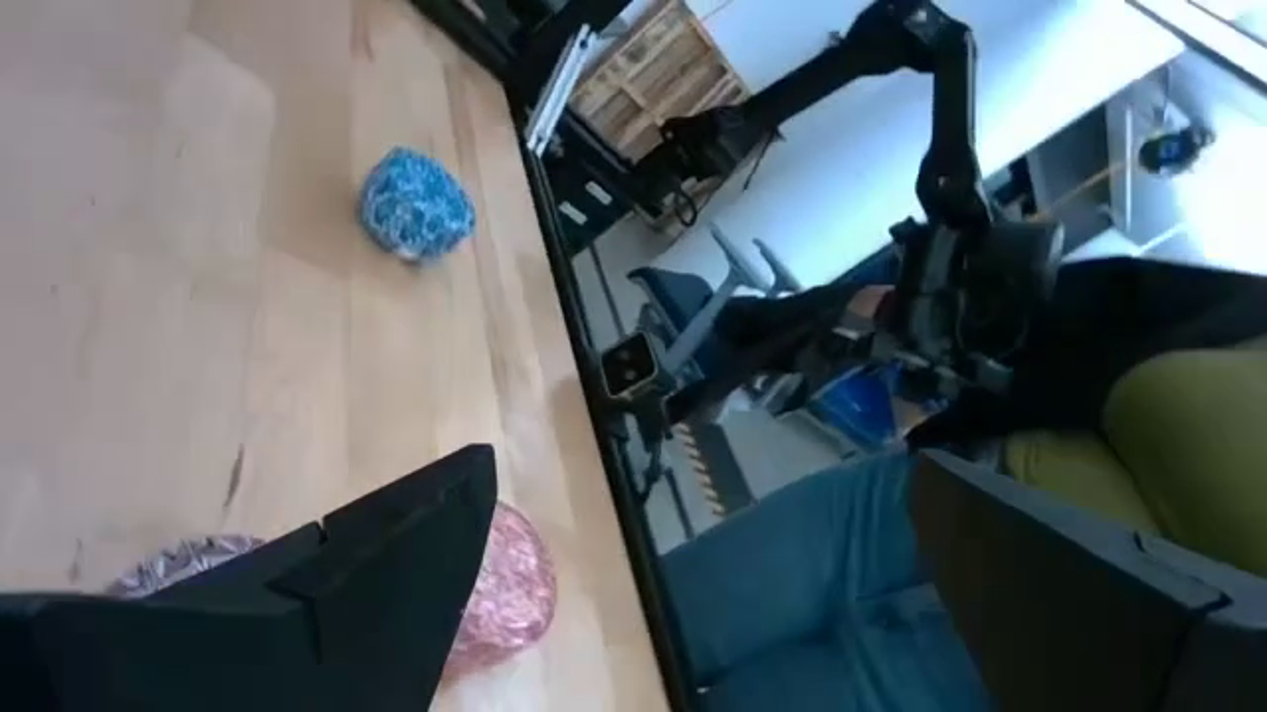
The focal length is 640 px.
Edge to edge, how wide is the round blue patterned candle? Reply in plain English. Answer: A grasp on the round blue patterned candle requires a jaw opening of about 5.9 centimeters.
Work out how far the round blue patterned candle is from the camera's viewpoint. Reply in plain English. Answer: The camera sees the round blue patterned candle at a depth of 35.4 centimeters.
